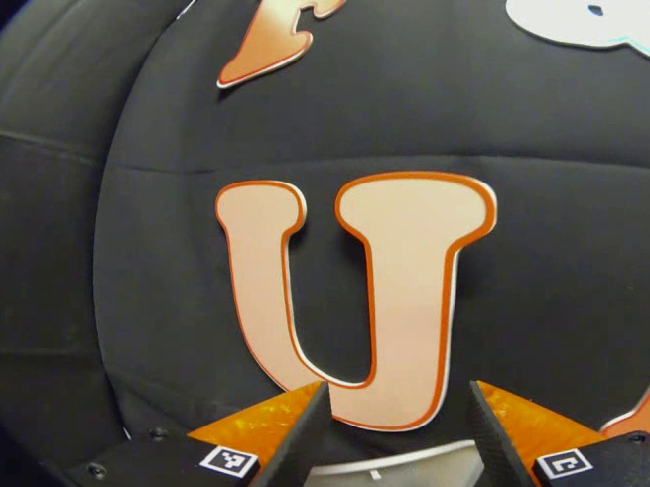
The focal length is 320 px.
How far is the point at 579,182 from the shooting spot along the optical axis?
0.179m

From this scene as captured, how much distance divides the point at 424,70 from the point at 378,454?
19.83 inches

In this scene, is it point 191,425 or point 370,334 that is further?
point 191,425

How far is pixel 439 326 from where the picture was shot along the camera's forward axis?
0.787ft

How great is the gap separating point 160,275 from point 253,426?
17.35 inches

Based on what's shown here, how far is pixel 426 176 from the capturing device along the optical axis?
0.221 meters

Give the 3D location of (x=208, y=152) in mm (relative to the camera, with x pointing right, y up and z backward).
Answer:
(-181, 149, -434)

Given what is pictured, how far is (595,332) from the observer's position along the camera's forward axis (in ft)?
0.573

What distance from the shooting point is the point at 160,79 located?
50.3cm

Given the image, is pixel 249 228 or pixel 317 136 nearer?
pixel 317 136

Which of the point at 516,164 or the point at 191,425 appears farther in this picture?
the point at 191,425

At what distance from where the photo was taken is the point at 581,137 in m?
0.176

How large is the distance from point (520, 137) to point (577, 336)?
198 mm

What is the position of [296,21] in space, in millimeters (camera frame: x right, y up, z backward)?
(-72, 379, -369)

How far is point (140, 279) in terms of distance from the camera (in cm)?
47.6

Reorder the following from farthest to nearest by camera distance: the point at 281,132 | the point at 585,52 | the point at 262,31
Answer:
the point at 262,31 > the point at 281,132 > the point at 585,52

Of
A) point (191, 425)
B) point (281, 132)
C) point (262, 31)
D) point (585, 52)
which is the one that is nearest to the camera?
point (585, 52)

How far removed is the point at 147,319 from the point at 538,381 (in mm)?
563

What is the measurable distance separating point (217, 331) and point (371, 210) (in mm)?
318

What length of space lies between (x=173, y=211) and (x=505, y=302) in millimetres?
478

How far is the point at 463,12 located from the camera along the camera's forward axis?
0.763ft

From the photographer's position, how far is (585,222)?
17.9 centimetres

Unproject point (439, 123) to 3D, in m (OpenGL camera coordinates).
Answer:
(0.097, 0.122, -0.247)
